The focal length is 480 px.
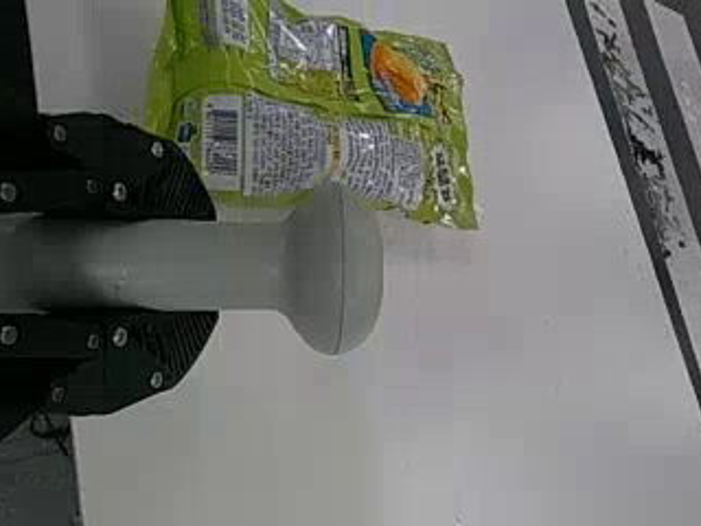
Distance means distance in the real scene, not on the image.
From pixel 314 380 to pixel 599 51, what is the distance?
8.615 feet

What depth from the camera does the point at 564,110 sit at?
543 millimetres

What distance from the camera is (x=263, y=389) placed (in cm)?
28.3

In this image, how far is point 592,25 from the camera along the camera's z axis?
234.8 cm

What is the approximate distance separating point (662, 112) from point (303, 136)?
292.2 cm

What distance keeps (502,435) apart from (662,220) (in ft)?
7.578

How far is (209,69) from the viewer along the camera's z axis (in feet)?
0.896

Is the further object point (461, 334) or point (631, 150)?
point (631, 150)

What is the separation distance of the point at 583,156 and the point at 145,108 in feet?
1.525

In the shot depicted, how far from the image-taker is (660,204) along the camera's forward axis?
7.318 ft

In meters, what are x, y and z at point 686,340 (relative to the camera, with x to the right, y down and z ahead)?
(1.477, 0.342, 2.031)

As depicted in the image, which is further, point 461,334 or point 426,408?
point 461,334

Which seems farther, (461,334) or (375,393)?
(461,334)

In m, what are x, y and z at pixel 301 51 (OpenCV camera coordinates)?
(-0.032, -0.137, 0.308)

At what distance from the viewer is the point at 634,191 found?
6.989 feet

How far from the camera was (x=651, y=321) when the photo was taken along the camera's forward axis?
519mm

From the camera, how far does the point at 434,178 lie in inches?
13.44

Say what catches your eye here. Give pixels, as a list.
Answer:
- scanner [336, 268]
